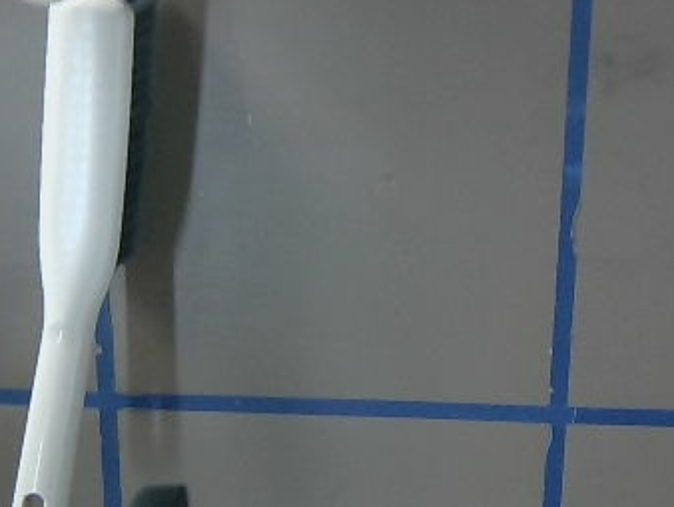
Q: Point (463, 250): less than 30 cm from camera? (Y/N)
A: N
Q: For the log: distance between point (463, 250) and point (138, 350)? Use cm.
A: Straight-line distance, point (463, 250) to point (138, 350): 18.4 cm.
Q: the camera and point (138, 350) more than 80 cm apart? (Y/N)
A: N
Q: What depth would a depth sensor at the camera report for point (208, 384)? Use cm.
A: In camera coordinates, point (208, 384) has a depth of 51.8 cm.
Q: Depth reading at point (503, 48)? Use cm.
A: The camera sees point (503, 48) at a depth of 44.3 cm.
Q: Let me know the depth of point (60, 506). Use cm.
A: From the viewpoint of this photo, point (60, 506) is 46.2 cm away.
